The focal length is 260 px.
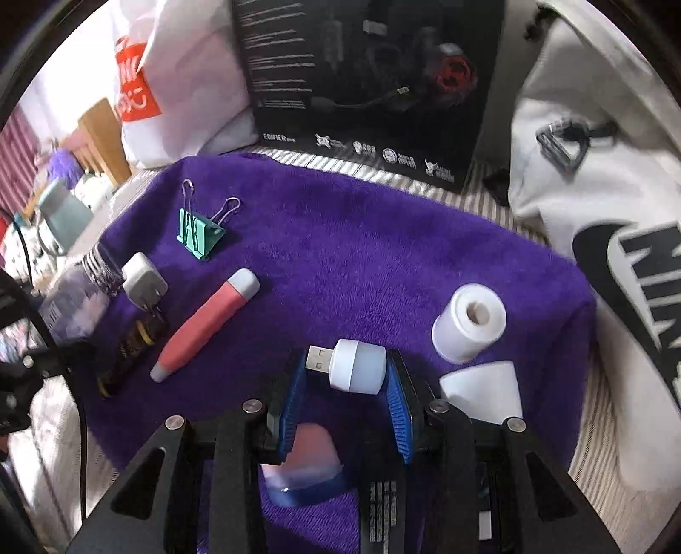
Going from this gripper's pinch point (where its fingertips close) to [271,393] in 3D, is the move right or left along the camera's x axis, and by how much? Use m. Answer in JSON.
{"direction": "left", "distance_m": 0.028}

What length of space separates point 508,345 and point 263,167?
0.634 ft

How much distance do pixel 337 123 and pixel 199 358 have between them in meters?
0.199

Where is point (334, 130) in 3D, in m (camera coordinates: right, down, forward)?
(-0.010, -0.134, 0.192)

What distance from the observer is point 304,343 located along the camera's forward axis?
5.24 inches

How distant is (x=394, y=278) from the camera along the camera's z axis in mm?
148

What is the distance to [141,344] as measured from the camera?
124 millimetres

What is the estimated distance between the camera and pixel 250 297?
0.467 feet

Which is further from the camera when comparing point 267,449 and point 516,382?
point 516,382

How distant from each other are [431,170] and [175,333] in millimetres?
218

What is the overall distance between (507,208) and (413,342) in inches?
5.90

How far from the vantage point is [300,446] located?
9.2 cm

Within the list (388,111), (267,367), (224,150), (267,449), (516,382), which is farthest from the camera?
(224,150)

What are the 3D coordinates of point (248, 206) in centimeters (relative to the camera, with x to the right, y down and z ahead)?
(-7.4, -6.3, 18.0)

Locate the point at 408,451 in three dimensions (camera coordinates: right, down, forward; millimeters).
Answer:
(18, 48, 66)

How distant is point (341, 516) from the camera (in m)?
0.088

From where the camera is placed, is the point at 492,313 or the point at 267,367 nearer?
the point at 492,313

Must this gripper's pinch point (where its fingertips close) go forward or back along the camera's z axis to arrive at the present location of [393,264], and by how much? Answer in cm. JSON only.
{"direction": "forward", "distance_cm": 2.2}

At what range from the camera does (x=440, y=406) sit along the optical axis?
7.6cm

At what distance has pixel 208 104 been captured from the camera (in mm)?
178

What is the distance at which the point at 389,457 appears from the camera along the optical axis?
0.308 ft

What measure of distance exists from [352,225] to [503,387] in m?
0.122

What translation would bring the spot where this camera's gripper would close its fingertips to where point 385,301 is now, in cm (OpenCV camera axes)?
(2.0, -3.0, 1.3)

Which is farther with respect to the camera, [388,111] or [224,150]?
[224,150]

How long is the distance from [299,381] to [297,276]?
71mm

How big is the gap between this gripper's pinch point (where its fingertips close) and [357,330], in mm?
17

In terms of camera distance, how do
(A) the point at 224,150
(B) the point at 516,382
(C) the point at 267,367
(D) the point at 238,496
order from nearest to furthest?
(D) the point at 238,496 → (B) the point at 516,382 → (C) the point at 267,367 → (A) the point at 224,150
